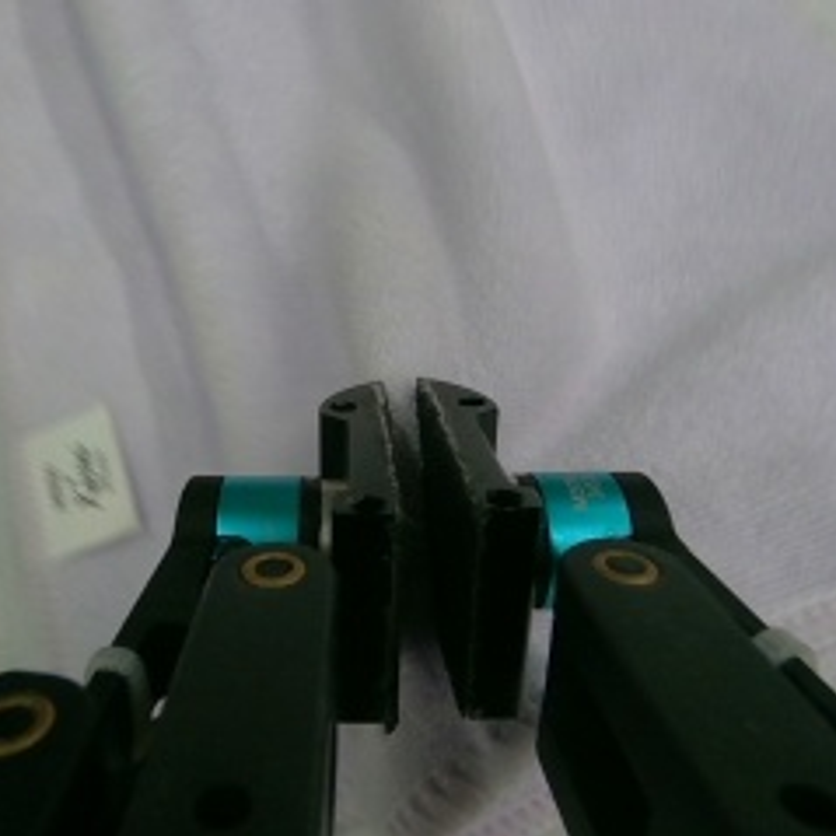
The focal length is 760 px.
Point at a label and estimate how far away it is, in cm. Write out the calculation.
Location: (78, 477)
Endpoints: (32, 494), (123, 469)
Size in the image = √((123 − 32)² + (494 − 469)²) = 94 px
True size ≈ 2.0 cm
Depth = focal length × true size ÷ size in the image = 760 × 2.0 ÷ 94 = 16.2 cm
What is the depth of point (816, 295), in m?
0.161
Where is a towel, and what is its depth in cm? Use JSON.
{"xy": [666, 264], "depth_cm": 16.8}
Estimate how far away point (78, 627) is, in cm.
14.4
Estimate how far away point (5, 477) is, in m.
0.161
